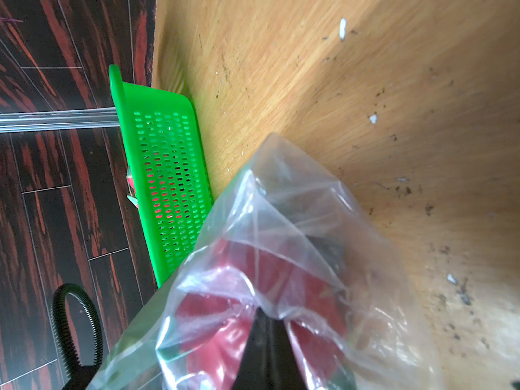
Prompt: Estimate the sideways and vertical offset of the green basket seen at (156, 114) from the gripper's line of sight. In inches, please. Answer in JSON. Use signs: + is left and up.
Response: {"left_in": 5.5, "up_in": 1.8}

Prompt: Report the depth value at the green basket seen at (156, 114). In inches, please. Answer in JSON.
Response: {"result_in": 11.2}

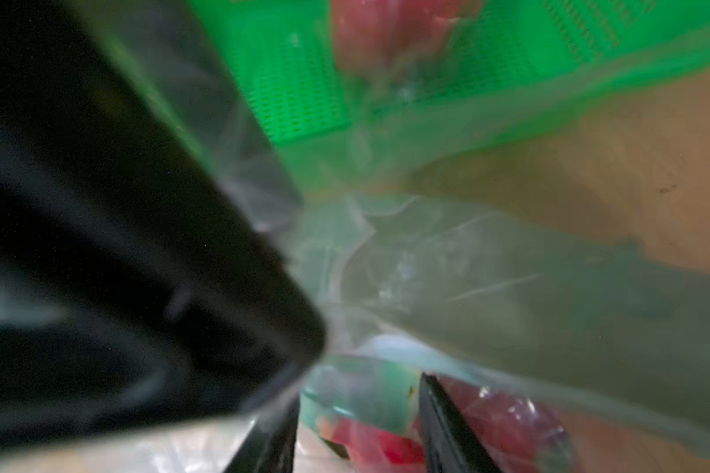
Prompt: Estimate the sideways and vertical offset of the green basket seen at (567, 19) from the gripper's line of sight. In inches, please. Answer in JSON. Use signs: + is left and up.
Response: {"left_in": -7.0, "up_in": 4.8}

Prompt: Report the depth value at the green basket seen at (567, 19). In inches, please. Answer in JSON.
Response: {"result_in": 9.7}

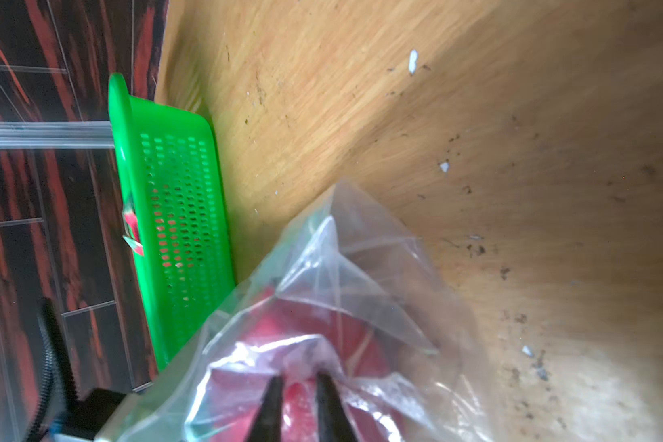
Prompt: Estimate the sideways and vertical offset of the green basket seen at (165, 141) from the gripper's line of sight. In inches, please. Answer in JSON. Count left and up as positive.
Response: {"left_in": 5.4, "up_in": 1.7}

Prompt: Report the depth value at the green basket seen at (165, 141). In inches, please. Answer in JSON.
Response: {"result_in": 11.2}

